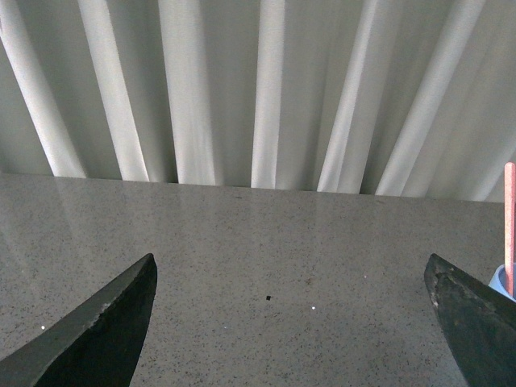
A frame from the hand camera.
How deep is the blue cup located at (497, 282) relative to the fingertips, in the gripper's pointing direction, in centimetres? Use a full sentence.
Along the gripper's pointing direction, the blue cup located at (497, 282) lies ahead of the fingertips by 16.1 cm.
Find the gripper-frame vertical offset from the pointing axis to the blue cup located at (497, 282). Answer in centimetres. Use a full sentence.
The gripper's vertical error to the blue cup located at (497, 282), expressed in its own frame, is 16.8 cm down.
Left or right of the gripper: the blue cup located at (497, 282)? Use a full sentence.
The blue cup located at (497, 282) is positioned to the gripper's right.
